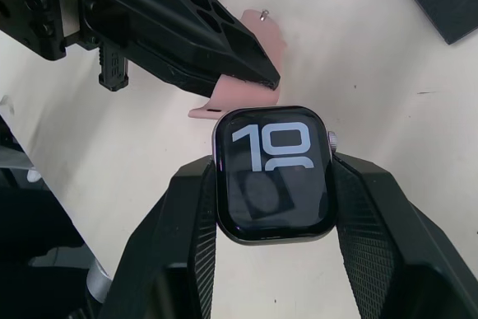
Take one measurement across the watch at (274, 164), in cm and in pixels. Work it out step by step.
Real size ≈ 4.0 cm
Edges: (271, 107), (280, 241)
Apparent size = sqrt((280 - 271)^2 + (241 - 107)^2) = 134 px
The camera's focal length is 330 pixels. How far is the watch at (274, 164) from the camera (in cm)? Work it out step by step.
Depth = focal length * real size / apparent size = 330 * 4.0 / 134 = 9.9 cm
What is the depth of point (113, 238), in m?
0.241
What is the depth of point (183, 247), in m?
0.060
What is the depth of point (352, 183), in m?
0.080
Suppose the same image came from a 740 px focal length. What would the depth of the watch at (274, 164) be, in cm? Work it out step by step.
Depth = focal length * real size / apparent size = 740 * 4.0 / 134 = 22.1 cm
